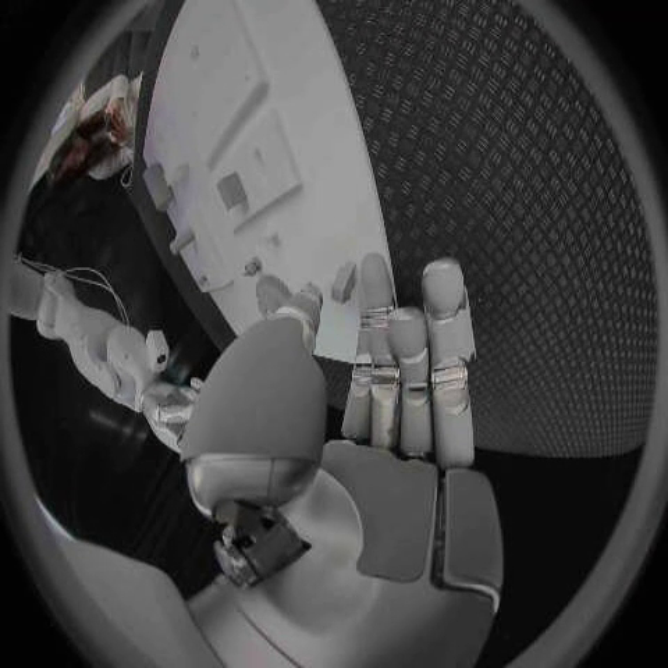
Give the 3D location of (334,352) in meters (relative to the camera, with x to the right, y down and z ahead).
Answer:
(-0.003, 0.019, 0.232)

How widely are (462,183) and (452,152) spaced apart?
15mm

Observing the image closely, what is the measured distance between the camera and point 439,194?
88mm

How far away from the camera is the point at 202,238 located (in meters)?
0.208

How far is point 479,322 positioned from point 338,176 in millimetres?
131

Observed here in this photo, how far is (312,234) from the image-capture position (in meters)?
0.144

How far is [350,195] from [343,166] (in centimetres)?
1.6

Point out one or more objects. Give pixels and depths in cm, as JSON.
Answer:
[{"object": "board", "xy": [329, 155], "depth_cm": 10.0}]

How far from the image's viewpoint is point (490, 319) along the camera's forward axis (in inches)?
4.39

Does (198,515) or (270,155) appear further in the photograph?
(198,515)

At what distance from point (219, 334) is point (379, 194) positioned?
0.537 m

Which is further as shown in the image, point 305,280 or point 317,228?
point 305,280

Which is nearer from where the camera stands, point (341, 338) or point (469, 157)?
point (469, 157)

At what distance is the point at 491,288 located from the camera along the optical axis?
0.100 meters

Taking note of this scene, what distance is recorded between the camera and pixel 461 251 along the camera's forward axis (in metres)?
0.100

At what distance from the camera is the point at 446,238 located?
10.1 cm

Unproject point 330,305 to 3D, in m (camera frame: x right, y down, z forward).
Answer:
(-0.007, -0.022, 0.184)

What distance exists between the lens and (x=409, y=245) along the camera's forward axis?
11.7 centimetres
